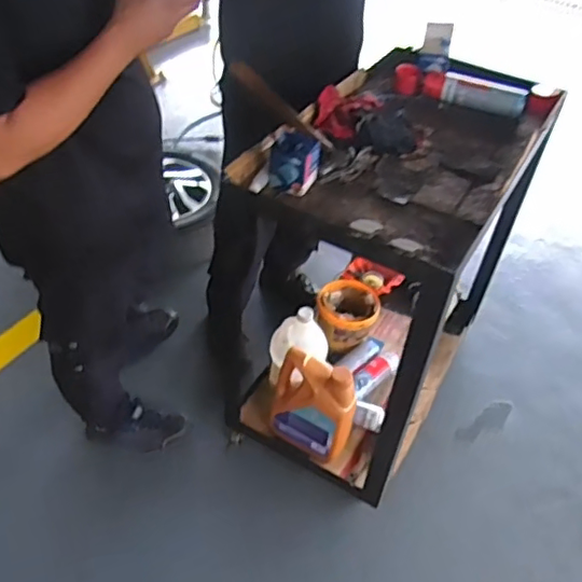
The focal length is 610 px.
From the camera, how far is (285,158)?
111.7 cm

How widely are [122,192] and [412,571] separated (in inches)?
41.88

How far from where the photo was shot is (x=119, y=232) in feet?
3.445

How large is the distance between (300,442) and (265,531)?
0.752 ft

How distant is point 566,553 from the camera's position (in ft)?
4.773

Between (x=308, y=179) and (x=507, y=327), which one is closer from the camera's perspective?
(x=308, y=179)

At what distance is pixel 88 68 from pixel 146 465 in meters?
1.031

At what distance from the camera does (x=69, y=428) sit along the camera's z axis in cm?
156.6

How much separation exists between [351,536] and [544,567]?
1.481ft

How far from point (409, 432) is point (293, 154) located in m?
0.785

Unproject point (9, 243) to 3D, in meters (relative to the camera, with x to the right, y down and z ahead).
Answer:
(-0.466, -0.079, 1.015)

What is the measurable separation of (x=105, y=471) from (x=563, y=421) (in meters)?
1.238

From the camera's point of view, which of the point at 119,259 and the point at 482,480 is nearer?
the point at 119,259

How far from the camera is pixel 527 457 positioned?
65.18 inches

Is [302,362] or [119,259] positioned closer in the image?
[119,259]

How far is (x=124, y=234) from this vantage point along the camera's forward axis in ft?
3.477

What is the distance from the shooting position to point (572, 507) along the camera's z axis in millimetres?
1548

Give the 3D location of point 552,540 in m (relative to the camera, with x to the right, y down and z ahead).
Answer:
(0.627, 0.599, 1.472)

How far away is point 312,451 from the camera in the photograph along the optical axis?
1.509 metres

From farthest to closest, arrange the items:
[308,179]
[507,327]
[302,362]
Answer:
1. [507,327]
2. [302,362]
3. [308,179]

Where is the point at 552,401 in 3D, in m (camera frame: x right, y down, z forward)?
(0.745, 0.315, 1.750)

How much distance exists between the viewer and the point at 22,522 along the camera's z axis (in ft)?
4.929

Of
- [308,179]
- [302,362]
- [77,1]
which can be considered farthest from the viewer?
[302,362]
